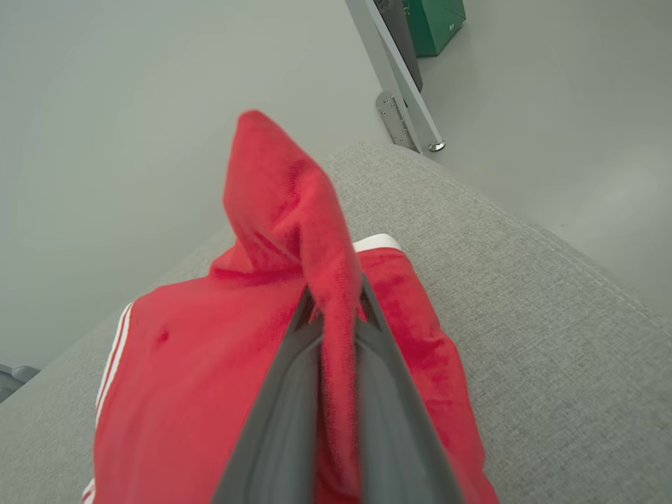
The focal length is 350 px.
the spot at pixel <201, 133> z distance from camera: 0.525 m
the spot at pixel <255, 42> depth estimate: 0.482 m
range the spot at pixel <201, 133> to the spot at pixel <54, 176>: 0.221 m
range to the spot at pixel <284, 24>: 0.484 m
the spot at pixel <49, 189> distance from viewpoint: 0.487 m
